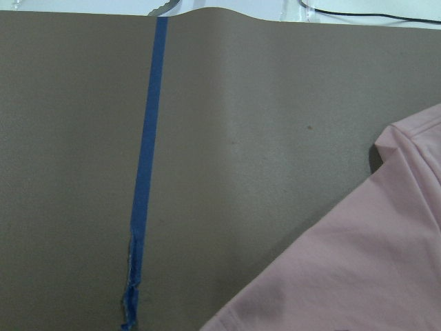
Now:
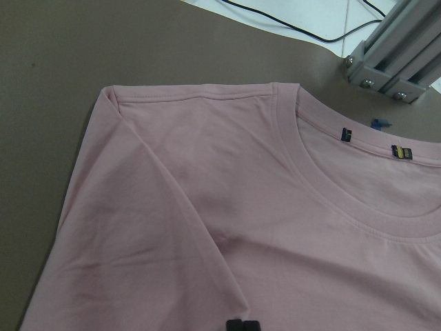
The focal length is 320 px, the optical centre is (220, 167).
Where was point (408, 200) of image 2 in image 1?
out of view
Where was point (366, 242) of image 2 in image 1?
out of view
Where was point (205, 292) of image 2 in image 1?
out of view
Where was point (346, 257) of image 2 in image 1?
out of view
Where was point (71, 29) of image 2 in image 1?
[316, 83]
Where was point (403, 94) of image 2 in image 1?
out of view
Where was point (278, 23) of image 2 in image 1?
[394, 19]
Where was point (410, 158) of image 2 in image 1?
out of view
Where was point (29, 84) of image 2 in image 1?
[322, 146]
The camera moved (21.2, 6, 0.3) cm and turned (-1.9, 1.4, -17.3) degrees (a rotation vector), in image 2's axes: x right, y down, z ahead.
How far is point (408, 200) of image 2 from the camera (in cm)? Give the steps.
Same point in image 1: out of view, so can't triangulate
Depth ≈ 25.9 cm
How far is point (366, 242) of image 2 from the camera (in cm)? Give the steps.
Same point in image 1: out of view, so can't triangulate
Depth ≈ 23.7 cm
